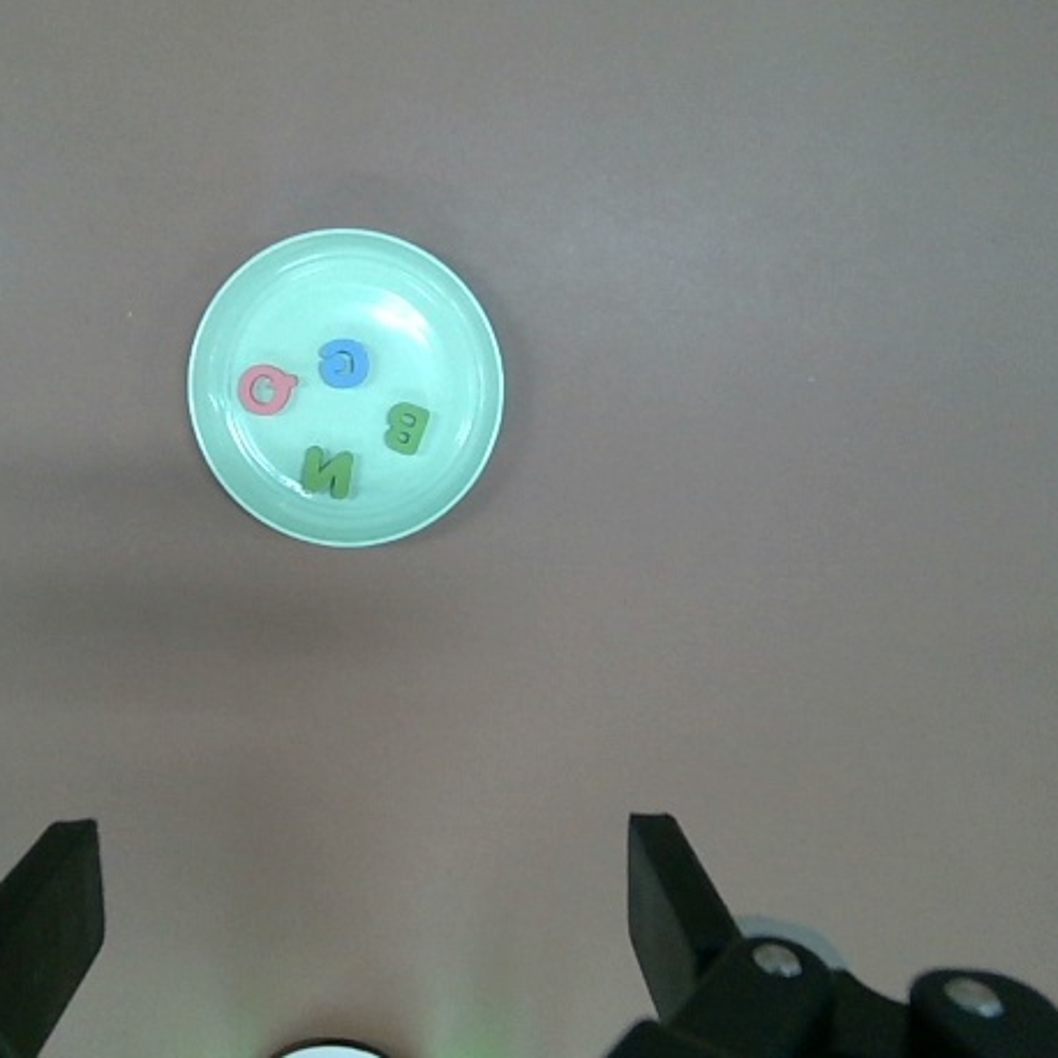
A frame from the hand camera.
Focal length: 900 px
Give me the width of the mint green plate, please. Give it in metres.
0.196 m
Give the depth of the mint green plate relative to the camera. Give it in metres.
0.577 m
